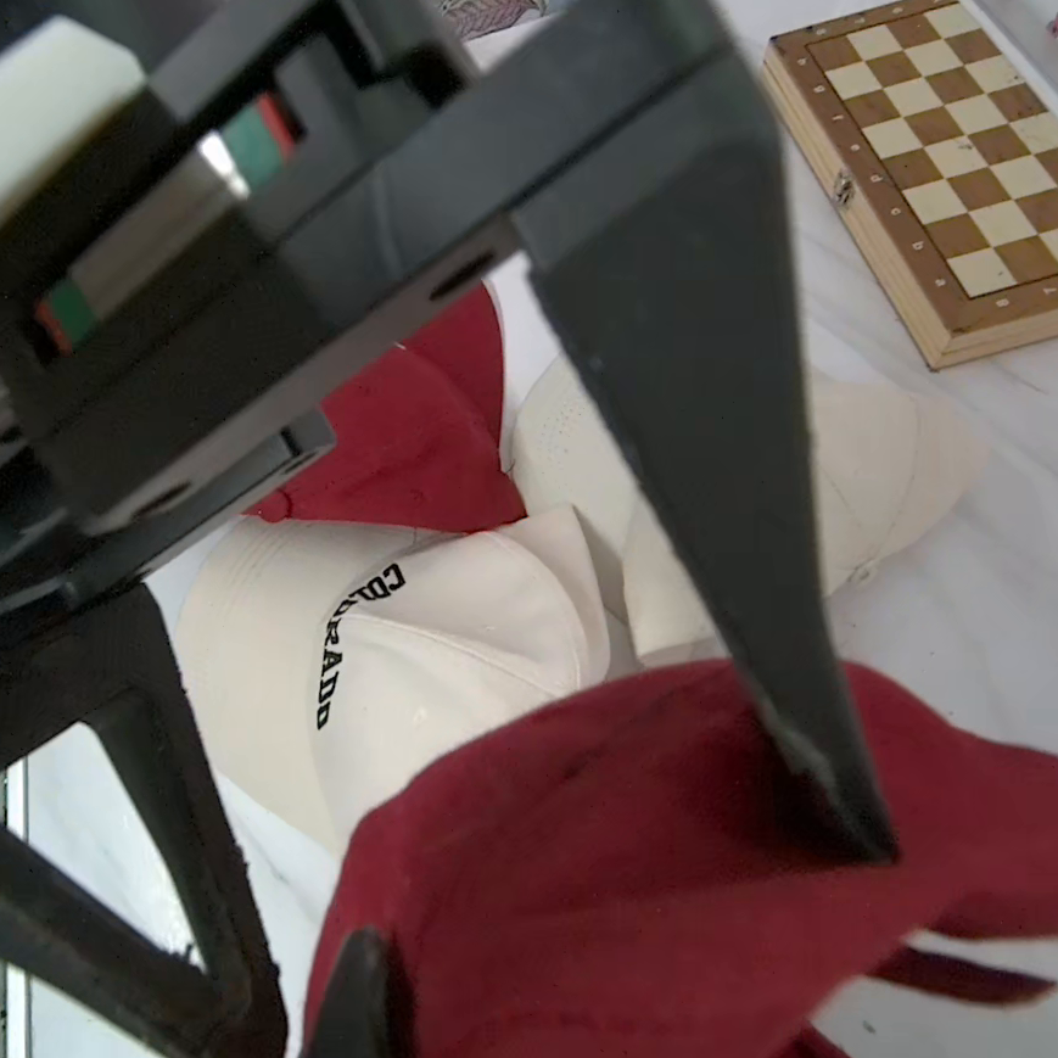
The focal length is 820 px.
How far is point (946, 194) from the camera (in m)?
0.460
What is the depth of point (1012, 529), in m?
0.407
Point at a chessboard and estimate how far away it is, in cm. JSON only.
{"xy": [1006, 246], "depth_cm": 44.0}
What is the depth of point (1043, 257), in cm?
43.4
